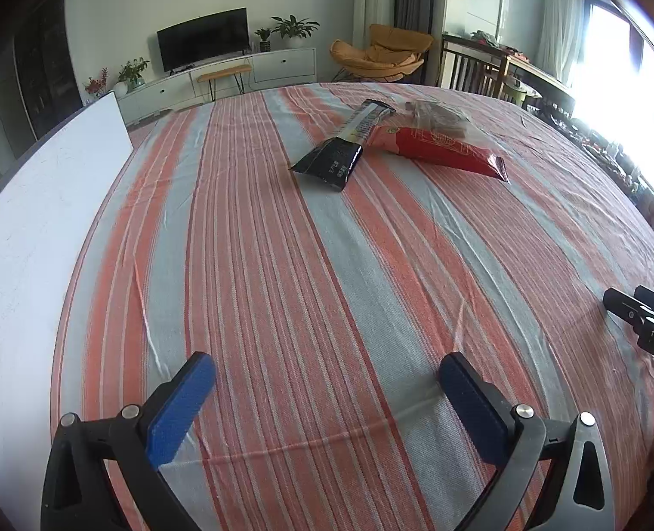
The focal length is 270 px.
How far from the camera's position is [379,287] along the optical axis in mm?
134

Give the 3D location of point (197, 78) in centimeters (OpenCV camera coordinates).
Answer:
(-119.7, -176.0, 179.5)

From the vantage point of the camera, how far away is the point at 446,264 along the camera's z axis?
0.473 feet

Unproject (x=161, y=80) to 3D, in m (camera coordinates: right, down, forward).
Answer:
(-1.546, -1.773, 1.662)

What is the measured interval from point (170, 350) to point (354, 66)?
6.415 ft

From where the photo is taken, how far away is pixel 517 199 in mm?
191

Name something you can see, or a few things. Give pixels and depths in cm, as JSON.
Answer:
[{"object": "snack packets", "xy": [391, 142], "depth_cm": 20.8}, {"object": "striped desk", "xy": [279, 283], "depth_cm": 13.6}]

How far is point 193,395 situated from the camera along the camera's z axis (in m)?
0.084

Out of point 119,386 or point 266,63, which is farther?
point 266,63

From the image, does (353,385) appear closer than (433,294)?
Yes

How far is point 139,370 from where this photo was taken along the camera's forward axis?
10.2 cm

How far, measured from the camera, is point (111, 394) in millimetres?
92

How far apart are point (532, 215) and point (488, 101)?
1.601 feet

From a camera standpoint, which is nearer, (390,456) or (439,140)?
(390,456)

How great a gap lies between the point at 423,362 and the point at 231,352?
88mm

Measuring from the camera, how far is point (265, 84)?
2.067 metres

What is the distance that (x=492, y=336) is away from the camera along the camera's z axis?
115 mm

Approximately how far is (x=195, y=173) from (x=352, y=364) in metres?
0.209
